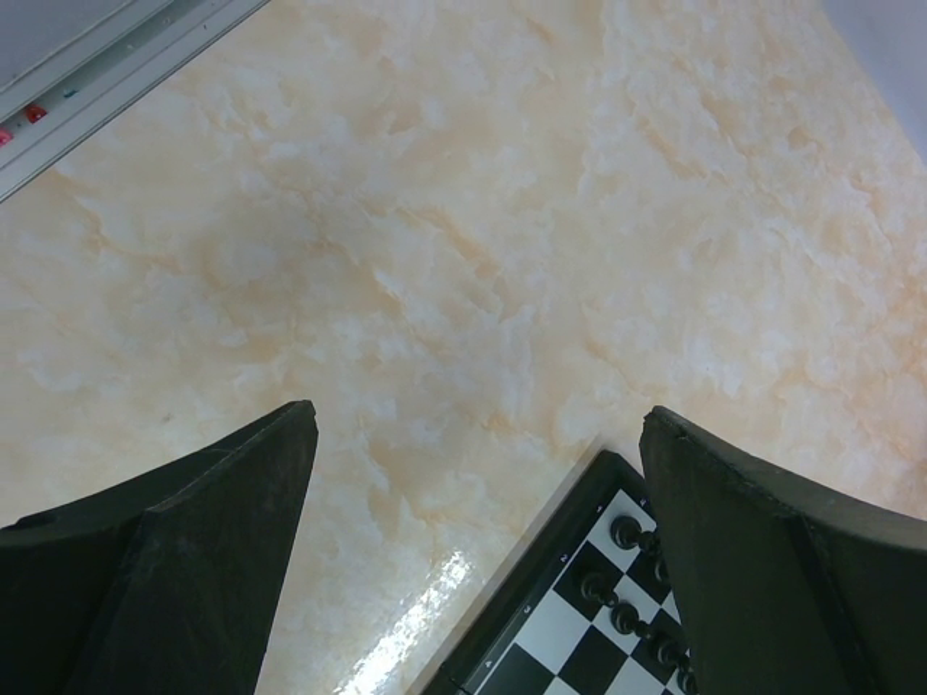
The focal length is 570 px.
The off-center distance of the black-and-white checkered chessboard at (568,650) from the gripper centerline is 5 centimeters right.
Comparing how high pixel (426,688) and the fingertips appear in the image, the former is lower.
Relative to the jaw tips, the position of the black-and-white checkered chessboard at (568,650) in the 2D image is lower.
